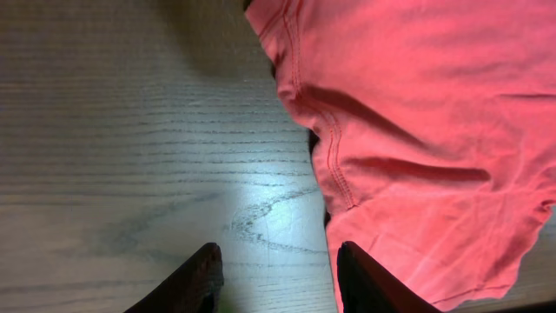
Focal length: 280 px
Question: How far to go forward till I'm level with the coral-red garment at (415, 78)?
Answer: 4.9 in or so.

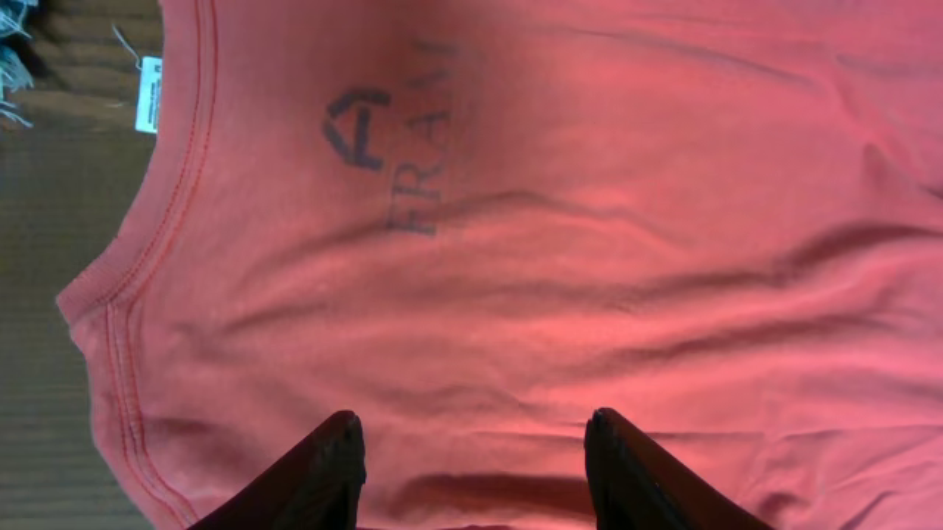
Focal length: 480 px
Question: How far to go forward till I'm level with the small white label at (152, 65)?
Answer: 6.0 in or so.

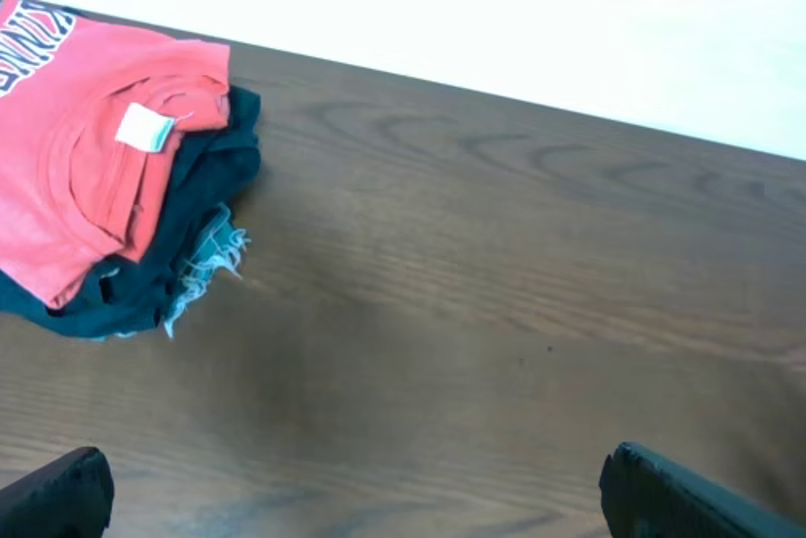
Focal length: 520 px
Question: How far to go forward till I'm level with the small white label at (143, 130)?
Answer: 13.3 in or so.

